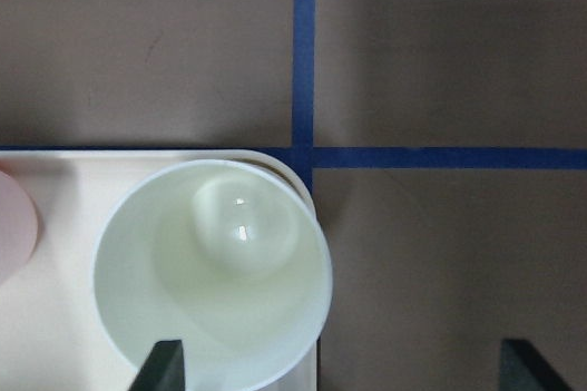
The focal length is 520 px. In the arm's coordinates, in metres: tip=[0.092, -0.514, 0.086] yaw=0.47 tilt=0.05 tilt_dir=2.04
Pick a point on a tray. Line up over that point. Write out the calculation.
Tray: at (32, 360)
Spot straight below the gripper: (334, 272)
Offset right in the image: about -0.148 m
Offset up in the image: about -0.039 m
Image right, in the arm's axes = (cos(yaw), sin(yaw)) = (cos(0.47), sin(0.47)) = (0.892, 0.453)
Image up, in the arm's axes = (-sin(yaw), cos(yaw)) = (-0.453, 0.892)
Move = offset right * image right + offset up * image up = -0.148 * (0.892, 0.453) + (-0.039) * (-0.453, 0.892) = (-0.114, -0.102) m
New position = tip + move = (0.092, -0.514) + (-0.114, -0.102) = (-0.022, -0.616) m
Distance to move = sqrt((-0.114)^2 + (-0.102)^2) = 0.153 m
Lined up to begin with (within 0.02 m)? 0.153 >= 0.02, so no
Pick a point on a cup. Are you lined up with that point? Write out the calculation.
Cup: at (211, 257)
Spot straight below the gripper: (334, 272)
Offset right in the image: about -0.059 m
Offset up in the image: about 0.010 m
Image right, in the arm's axes = (cos(yaw), sin(yaw)) = (cos(0.47), sin(0.47)) = (0.892, 0.453)
Image up, in the arm's axes = (-sin(yaw), cos(yaw)) = (-0.453, 0.892)
Move = offset right * image right + offset up * image up = -0.059 * (0.892, 0.453) + 0.010 * (-0.453, 0.892) = (-0.057, -0.018) m
New position = tip + move = (0.092, -0.514) + (-0.057, -0.018) = (0.035, -0.532) m
Distance to move = sqrt((-0.057)^2 + (-0.018)^2) = 0.060 m
Lined up (within 0.02 m)? 0.060 >= 0.02, so no
